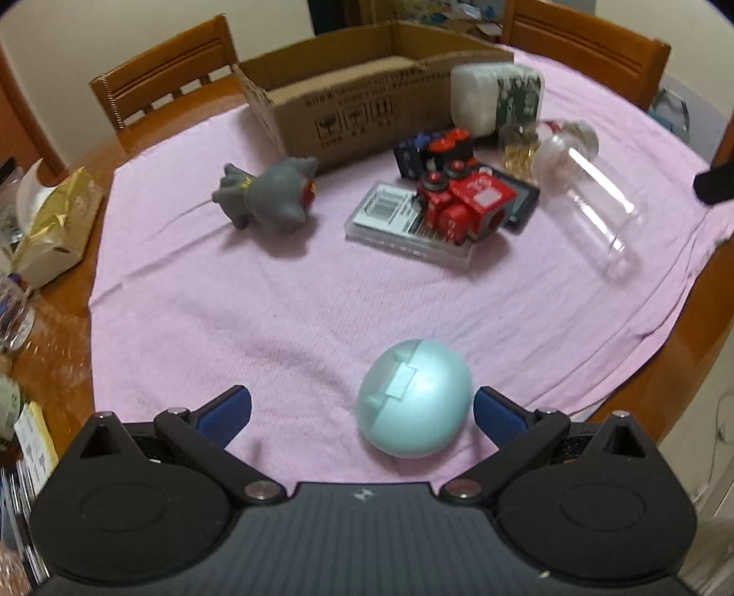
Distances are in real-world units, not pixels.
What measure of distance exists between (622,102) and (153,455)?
24.90 inches

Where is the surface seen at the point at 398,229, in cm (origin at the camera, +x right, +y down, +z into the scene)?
(2.3, -5.1, 21.7)

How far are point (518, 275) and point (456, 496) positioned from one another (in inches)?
6.80

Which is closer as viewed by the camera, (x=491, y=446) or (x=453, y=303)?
(x=491, y=446)

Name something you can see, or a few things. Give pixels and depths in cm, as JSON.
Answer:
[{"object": "pale teal egg-shaped capsule", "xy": [415, 398], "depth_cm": 14.7}]

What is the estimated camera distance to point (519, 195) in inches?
9.00

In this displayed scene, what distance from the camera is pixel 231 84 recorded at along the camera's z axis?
481mm

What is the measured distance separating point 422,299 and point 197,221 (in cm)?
20.3

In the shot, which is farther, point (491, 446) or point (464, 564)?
point (491, 446)

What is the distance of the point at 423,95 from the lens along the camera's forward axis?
0.254 meters

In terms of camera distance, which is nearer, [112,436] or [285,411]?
[112,436]

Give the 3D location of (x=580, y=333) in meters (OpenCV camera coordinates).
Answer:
(0.128, 0.015, 0.173)

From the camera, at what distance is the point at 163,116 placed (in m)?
0.465

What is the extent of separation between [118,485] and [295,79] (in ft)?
1.646

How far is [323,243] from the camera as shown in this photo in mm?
232

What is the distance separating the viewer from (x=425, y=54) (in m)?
0.373

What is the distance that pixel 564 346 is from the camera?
0.170 metres

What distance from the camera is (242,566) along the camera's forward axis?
0.126 feet
